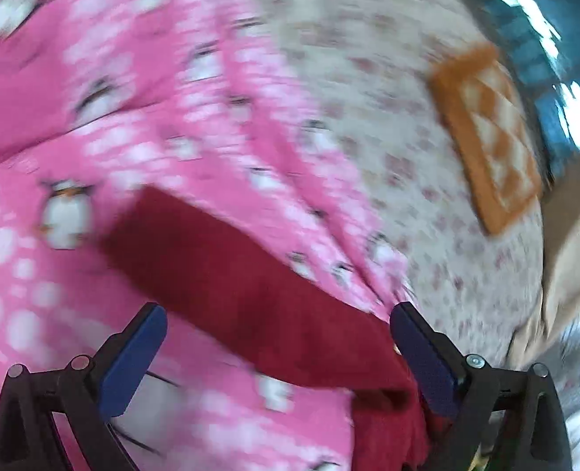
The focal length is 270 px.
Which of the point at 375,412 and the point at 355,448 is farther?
the point at 375,412

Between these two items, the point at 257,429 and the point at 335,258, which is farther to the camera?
the point at 335,258

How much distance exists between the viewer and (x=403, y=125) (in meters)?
0.407

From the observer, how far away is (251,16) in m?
0.282

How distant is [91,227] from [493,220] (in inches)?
26.12

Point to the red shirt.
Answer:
[235,278]

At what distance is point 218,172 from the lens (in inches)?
9.61

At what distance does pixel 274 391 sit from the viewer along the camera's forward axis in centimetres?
17.6

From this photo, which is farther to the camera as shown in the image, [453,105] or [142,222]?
[453,105]

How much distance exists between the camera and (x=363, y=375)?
21.1 cm

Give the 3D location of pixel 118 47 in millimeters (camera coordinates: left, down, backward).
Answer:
(129, -141, -137)

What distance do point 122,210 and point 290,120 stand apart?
0.262 m

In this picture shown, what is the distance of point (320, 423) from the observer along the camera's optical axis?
0.634 feet

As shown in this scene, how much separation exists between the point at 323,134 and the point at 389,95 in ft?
0.520

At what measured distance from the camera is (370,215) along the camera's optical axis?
0.393m

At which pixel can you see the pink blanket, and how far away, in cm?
(81, 106), 13.2 cm

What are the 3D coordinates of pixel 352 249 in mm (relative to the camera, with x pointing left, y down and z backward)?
(-96, 22, -406)

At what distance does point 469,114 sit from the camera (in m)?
0.387
